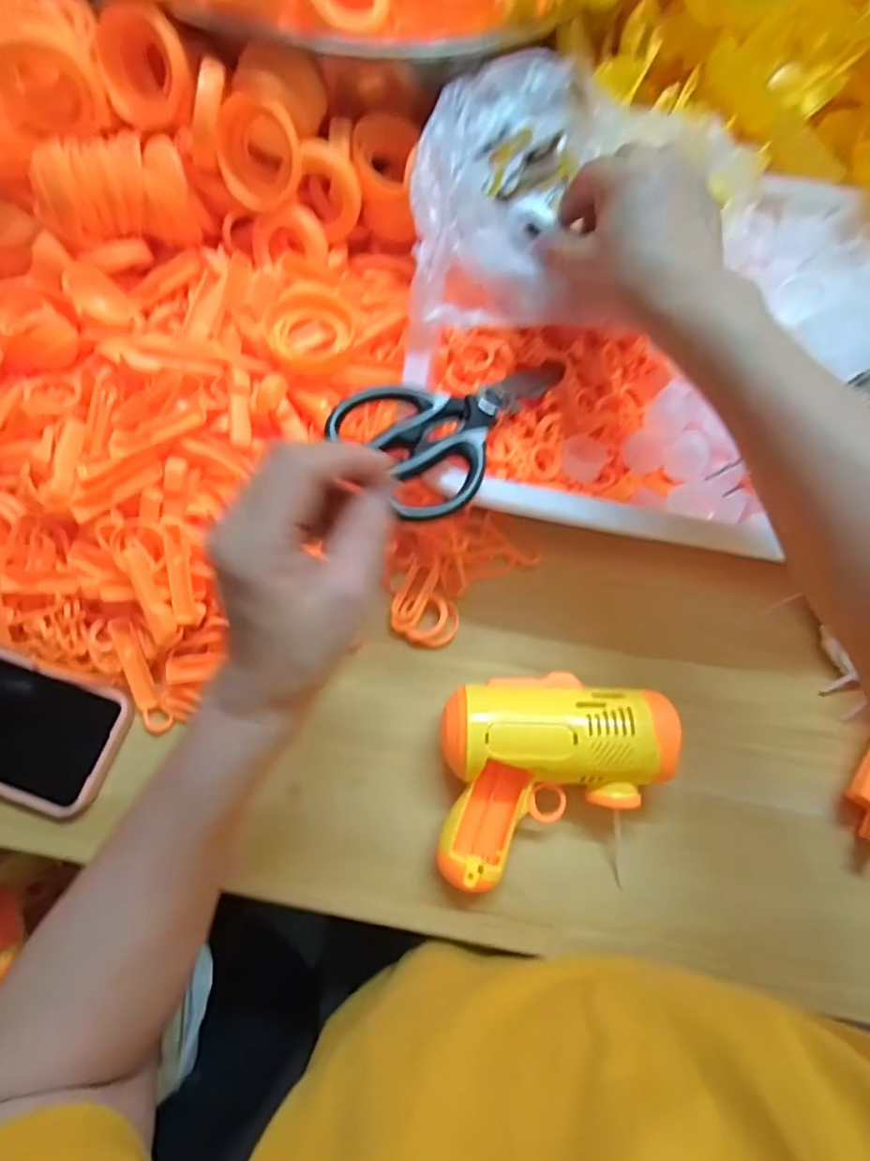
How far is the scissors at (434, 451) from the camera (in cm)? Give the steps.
Edge pixels: (330, 413), (558, 382)
Real span across the line of sight: about 14.1 cm
Apparent span = sqrt((558 - 330)^2 + (413 - 382)^2) = 230 px
Focal length: about 550 px
Distance from the camera = focal length * real span / apparent span = 550 * 14.1 / 230 = 33.7 cm
